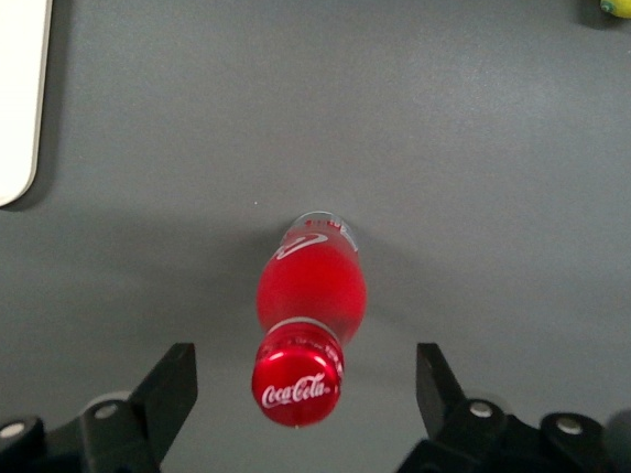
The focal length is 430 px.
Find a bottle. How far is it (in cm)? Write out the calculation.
Position in the image: (312, 291)
Endpoints: (259, 316), (360, 322)
Apparent size = sqrt((360 - 259)^2 + (322 - 316)^2) = 101 px
True size ≈ 4.3 cm
Depth = focal length * true size / apparent size = 430 * 4.3 / 101 = 18.3 cm
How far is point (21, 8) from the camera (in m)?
0.278
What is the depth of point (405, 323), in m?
0.316
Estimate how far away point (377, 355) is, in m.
0.319
